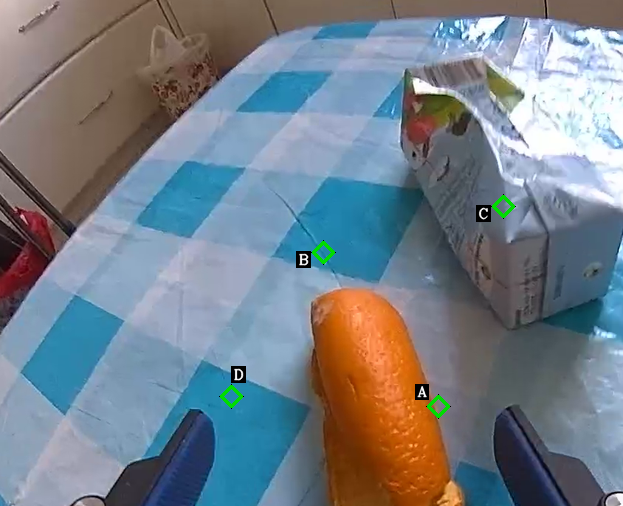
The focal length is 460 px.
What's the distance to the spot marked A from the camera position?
5.5 inches
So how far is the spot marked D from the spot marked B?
2.9 inches
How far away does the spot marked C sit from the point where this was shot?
5.2 inches
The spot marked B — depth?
7.9 inches
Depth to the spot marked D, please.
6.6 inches
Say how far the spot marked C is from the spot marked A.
2.7 inches
